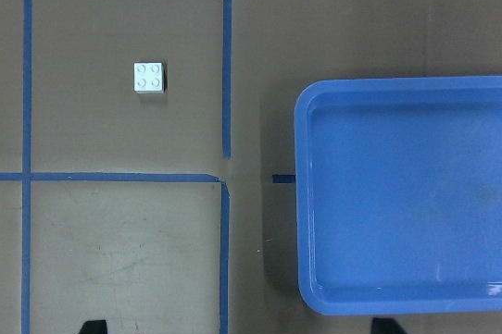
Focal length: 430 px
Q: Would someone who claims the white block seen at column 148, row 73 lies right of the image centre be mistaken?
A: yes
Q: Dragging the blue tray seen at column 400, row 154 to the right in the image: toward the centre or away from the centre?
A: away from the centre
